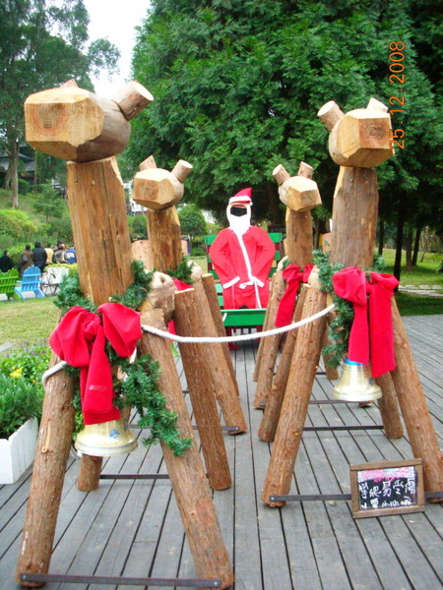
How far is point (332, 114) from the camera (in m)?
3.124
